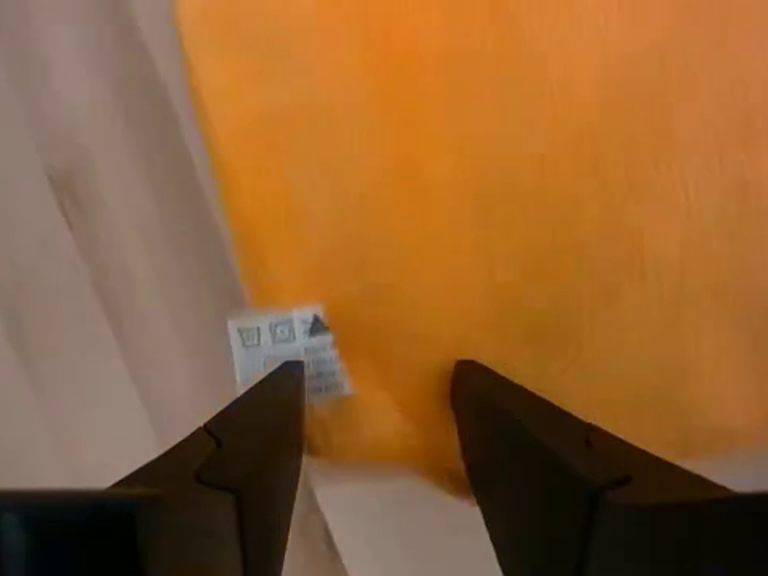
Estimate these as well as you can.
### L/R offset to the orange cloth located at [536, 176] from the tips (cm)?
Right 2.9 centimetres.

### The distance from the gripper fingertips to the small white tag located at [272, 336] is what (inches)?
1.4 inches.

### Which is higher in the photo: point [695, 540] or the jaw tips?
The jaw tips.

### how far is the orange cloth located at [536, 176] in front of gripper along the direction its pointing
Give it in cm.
1.1 centimetres.

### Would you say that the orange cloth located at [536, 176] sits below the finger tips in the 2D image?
No.

